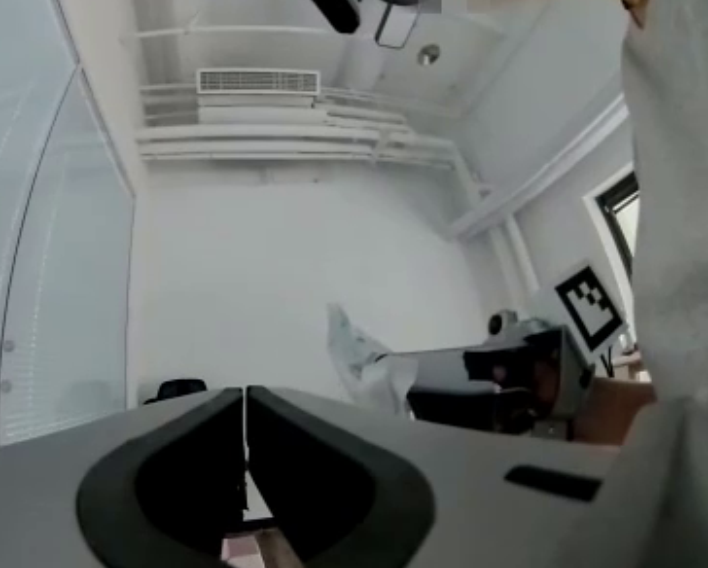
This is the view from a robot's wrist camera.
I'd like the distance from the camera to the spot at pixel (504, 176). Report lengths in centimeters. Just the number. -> 252
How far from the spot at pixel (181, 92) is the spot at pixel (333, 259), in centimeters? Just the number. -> 181
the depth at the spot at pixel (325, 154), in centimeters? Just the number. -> 229
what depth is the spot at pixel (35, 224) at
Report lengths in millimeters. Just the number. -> 524
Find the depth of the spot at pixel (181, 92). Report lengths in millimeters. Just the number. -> 1693
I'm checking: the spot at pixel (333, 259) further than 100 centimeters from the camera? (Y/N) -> Y
